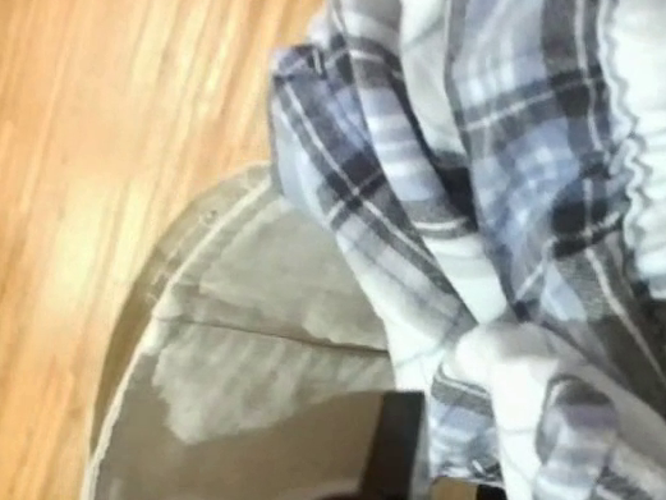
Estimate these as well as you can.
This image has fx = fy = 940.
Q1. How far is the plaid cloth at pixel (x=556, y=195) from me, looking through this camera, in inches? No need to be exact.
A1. Around 8 in

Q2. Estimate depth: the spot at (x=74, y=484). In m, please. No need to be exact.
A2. Around 1.85 m

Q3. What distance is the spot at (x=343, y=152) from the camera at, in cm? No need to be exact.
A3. Around 24 cm

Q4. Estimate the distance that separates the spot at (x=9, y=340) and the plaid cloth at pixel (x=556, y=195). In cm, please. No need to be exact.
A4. Around 196 cm

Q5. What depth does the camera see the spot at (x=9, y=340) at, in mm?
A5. Around 2033 mm

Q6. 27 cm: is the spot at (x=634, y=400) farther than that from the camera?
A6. No

